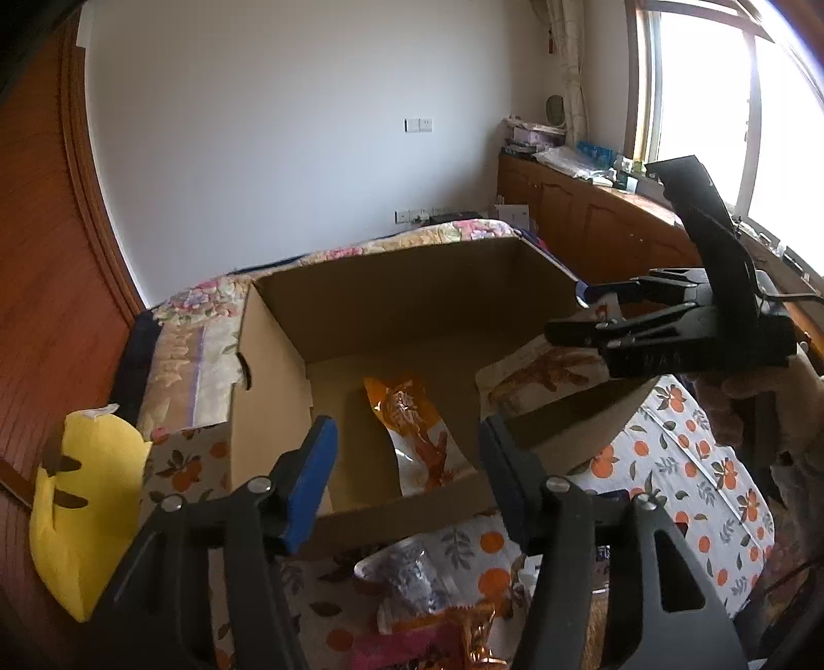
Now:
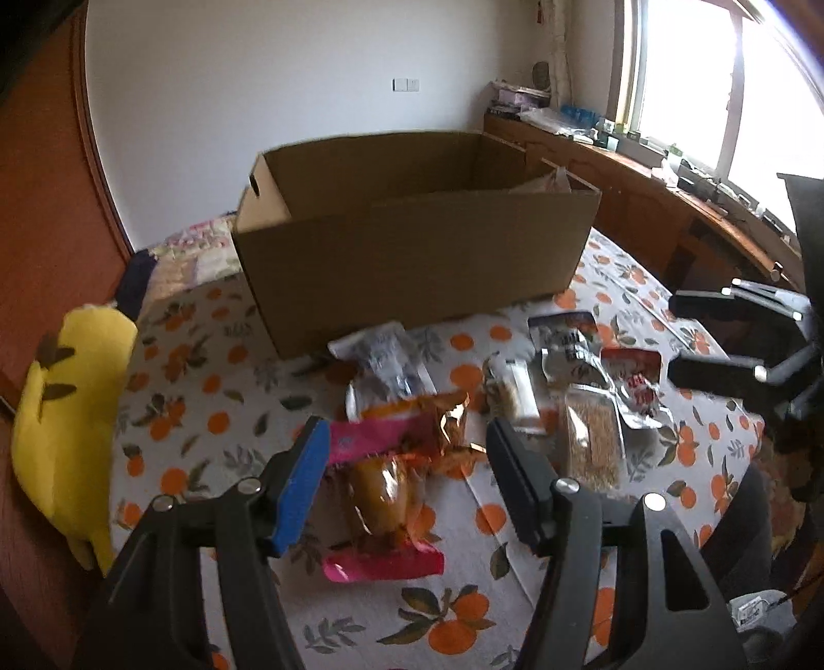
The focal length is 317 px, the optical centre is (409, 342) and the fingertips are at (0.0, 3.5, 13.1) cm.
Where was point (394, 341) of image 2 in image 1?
[422, 557]
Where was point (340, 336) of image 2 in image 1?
[366, 555]
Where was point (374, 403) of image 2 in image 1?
[403, 618]
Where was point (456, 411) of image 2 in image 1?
[482, 628]
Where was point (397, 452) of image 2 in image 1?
[424, 662]
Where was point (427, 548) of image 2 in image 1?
out of view
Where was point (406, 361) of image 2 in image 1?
[434, 575]
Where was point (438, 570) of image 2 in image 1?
out of view
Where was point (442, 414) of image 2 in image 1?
[468, 629]
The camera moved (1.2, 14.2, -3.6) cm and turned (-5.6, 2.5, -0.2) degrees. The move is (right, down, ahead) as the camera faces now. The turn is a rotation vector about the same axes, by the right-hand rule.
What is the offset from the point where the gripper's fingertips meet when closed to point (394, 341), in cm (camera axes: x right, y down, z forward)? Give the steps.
Match in image 1: (422, 557)
Lens distortion: too large to triangulate
Estimated depth: about 25.2 cm
Right of the camera = (x - centre x) * depth / focal length = (394 - 409) * 25.2 / 317 = -1.2 cm
Down from the camera = (y - centre y) * depth / focal length = (341 - 342) * 25.2 / 317 = -0.1 cm
From the fingertips = (right, down, depth) - fingertips = (-1.2, -0.1, 25.2) - (0.0, 3.5, 13.1) = (-1.2, -3.6, 12.1) cm
If I closed now, would that point be between the fingertips? no
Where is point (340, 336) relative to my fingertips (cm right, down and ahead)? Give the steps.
Match in image 1: (366, 555)
Lens distortion: too large to triangulate
Estimated depth: about 25.4 cm
Right of the camera = (x - centre x) * depth / focal length = (340 - 409) * 25.4 / 317 = -5.5 cm
Down from the camera = (y - centre y) * depth / focal length = (336 - 342) * 25.4 / 317 = -0.5 cm
From the fingertips = (right, down, depth) - fingertips = (-5.5, -0.5, 25.4) - (0.0, 3.5, 13.1) = (-5.5, -4.0, 12.3) cm
If I closed now, would that point be between the fingertips? no
